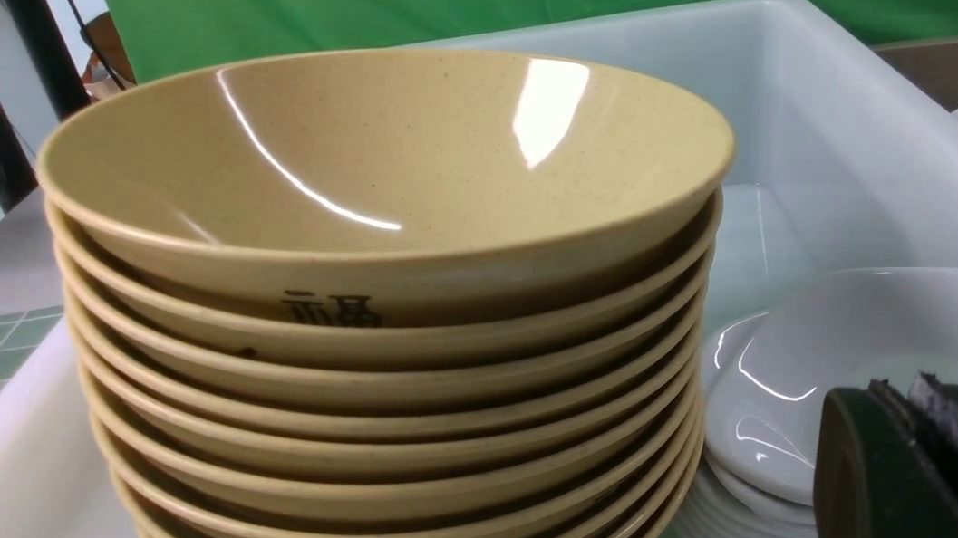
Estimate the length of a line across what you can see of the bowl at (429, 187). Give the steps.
Real span ≈ 17.6 cm
Edge pixels: (44, 187), (716, 187)
Span in pixels = 716 − 44 = 672 px
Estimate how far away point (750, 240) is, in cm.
58.7
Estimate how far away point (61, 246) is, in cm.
22.4
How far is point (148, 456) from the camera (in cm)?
22.8
